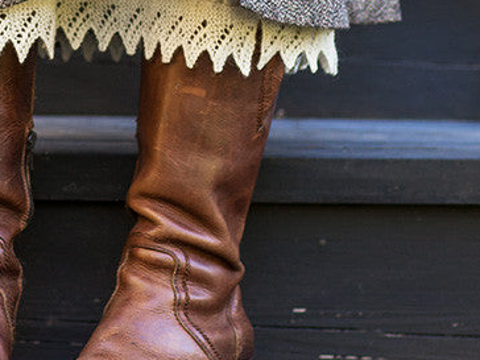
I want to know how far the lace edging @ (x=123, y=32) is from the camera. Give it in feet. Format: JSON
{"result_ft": 5.4}
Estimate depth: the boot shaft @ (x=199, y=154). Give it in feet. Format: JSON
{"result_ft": 5.3}
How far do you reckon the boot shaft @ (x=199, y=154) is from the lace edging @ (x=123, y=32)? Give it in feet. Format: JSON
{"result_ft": 0.4}
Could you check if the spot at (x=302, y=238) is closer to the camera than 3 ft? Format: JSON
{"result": false}
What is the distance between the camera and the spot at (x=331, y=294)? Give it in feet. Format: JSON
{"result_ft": 5.8}
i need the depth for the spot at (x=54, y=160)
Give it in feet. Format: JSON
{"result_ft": 5.7}
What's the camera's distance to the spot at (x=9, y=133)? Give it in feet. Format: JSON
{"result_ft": 5.3}
